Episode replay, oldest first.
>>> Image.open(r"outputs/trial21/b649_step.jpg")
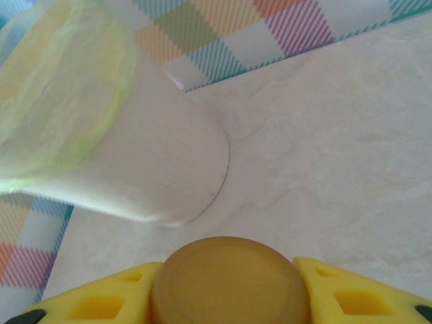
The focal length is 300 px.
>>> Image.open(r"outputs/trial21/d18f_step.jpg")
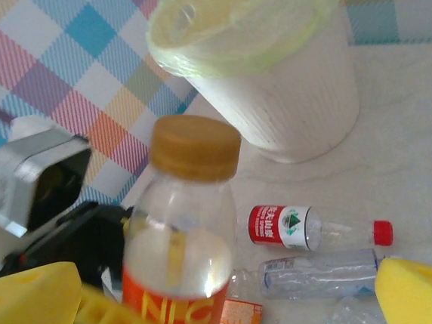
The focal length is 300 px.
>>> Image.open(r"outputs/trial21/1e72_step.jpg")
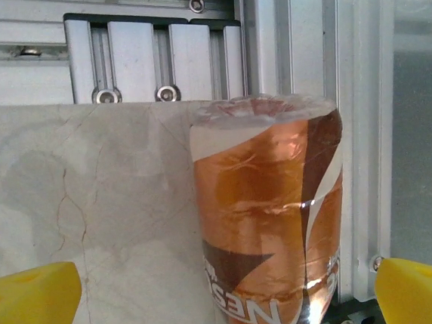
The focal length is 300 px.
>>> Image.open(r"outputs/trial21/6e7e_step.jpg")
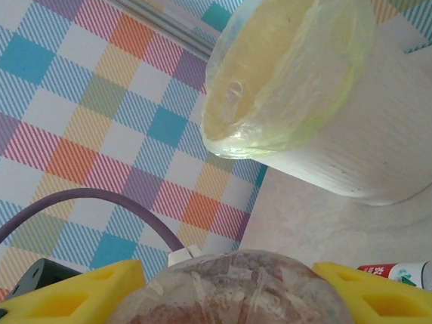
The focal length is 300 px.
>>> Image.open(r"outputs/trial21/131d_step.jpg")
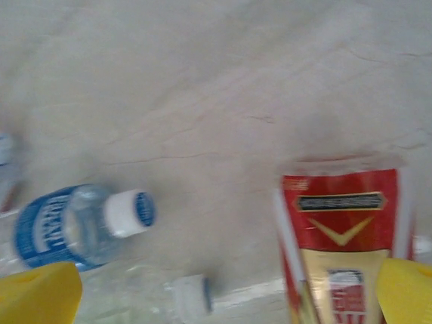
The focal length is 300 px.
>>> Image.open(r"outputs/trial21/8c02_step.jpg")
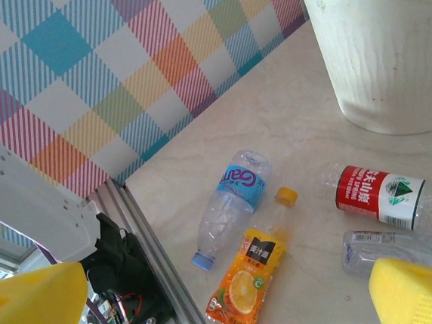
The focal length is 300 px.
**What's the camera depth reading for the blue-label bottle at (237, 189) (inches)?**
17.6 in

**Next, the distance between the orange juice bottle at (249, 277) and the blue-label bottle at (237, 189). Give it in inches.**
5.1 in

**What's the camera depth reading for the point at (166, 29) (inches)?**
26.1 in

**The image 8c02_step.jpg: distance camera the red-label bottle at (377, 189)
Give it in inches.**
13.9 in

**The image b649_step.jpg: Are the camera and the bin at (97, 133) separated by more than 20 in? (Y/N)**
N

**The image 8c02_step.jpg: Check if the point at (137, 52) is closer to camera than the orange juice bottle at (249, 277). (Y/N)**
N

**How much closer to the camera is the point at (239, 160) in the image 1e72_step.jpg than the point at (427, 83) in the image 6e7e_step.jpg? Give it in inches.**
12.0 in

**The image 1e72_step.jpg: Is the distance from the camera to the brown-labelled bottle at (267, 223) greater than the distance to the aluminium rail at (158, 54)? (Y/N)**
N

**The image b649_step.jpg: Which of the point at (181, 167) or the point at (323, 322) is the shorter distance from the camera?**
the point at (323, 322)

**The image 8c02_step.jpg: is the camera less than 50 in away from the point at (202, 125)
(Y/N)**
Y

